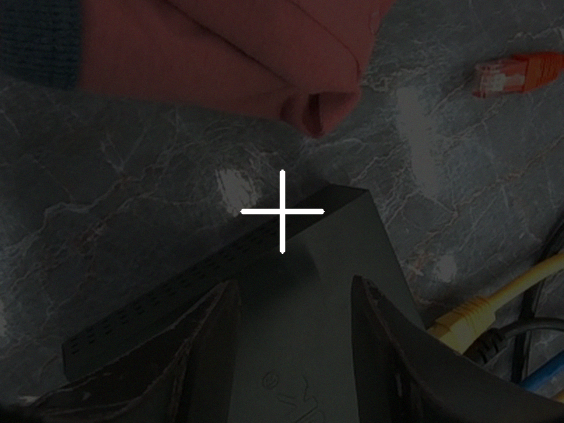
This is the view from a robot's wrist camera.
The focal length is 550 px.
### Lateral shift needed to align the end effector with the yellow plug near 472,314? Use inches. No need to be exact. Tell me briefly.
3 inches right.

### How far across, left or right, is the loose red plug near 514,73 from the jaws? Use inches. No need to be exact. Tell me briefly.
Roughly 3 inches right for the loose red plug near 514,73.

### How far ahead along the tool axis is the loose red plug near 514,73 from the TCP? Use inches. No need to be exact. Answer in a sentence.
I'd say 4 inches.

